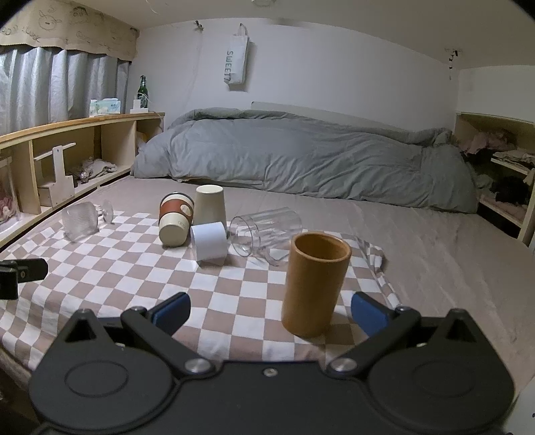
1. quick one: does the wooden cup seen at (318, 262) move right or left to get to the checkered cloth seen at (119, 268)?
left
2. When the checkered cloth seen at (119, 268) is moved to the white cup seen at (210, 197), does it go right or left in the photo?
right
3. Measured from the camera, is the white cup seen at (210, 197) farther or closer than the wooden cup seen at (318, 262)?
farther
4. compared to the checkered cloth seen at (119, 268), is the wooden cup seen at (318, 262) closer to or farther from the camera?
closer
